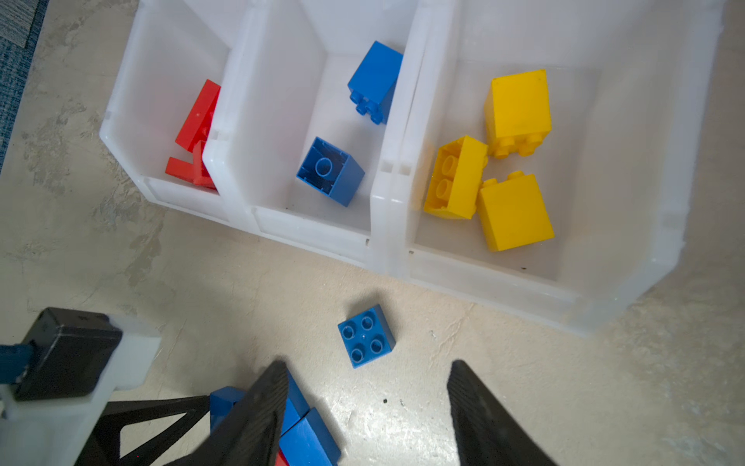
In image terms, the vertical direction the blue lego at <332, 172> must move to reach the blue brick at <371, 84> is up.
In the photo, the yellow brick at <516, 105> appears, relative to the blue lego at <332, 172>, more to the right.
Since the blue brick at <371, 84> won't move, the yellow brick at <516, 105> must go to the left in the image to meet it.
